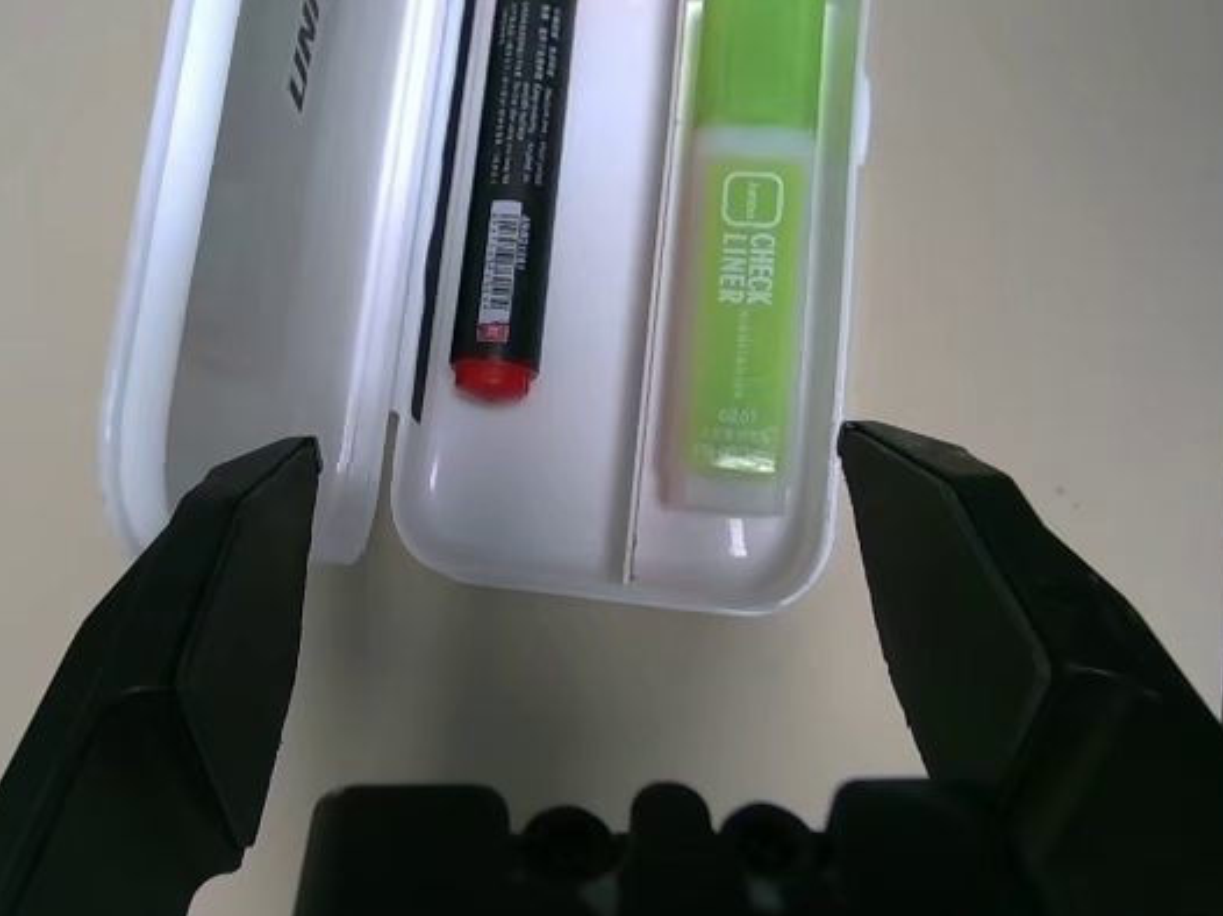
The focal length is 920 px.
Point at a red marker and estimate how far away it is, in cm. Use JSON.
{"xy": [519, 147], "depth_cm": 18.9}
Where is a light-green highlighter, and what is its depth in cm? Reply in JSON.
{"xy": [756, 98], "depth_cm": 18.7}
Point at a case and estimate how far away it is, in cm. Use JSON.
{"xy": [287, 308], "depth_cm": 14.6}
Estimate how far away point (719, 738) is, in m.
0.177
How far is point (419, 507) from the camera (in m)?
0.189
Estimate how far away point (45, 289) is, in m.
0.212
